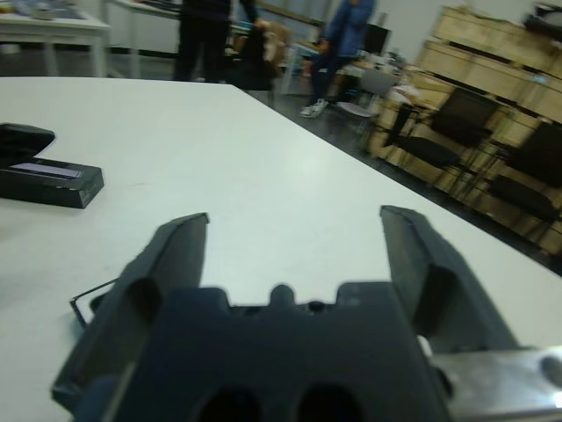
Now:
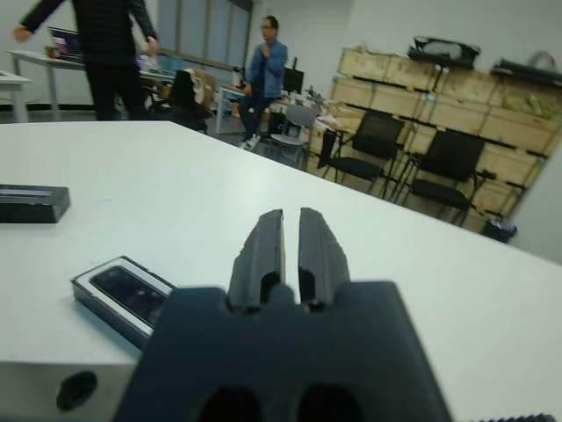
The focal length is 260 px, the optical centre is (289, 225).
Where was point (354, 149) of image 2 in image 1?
[431, 129]
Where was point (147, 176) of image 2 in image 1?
[191, 155]
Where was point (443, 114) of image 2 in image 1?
[552, 103]
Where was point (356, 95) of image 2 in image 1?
[449, 65]
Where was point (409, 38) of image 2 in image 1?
[528, 4]
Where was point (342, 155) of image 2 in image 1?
[415, 134]
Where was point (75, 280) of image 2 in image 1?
[75, 301]
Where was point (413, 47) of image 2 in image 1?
[532, 14]
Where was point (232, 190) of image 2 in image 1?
[277, 183]
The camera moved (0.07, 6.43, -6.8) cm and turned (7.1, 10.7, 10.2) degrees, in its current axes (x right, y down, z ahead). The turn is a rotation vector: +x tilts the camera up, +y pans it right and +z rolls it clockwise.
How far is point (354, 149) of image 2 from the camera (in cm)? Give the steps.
In image 1: (431, 129)
Lens distortion: small
Corrected for the turn = (431, 129) rotated by (-7.1, -10.7, -10.2) degrees = (355, 153)
Parallax in y = 153 − 149 = 4 px, too small to triangulate
Depth ≈ 286.3 cm
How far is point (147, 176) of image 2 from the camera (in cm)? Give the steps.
In image 1: (191, 155)
Lens distortion: small
Corrected for the turn = (191, 155) rotated by (-7.1, -10.7, -10.2) degrees = (125, 208)
Parallax in y = 208 − 176 = 32 px
Pixels from centre = 208 − 225 = -17 px
Depth = (focal length × move down − pixels from centre × move ahead) ÷ parallax = (260 × 6.43 − (-17) × (-6.8)) ÷ 32 = (1671.8 − 115.6) ÷ 32 = 1556.2 ÷ 32 = 48.6 cm
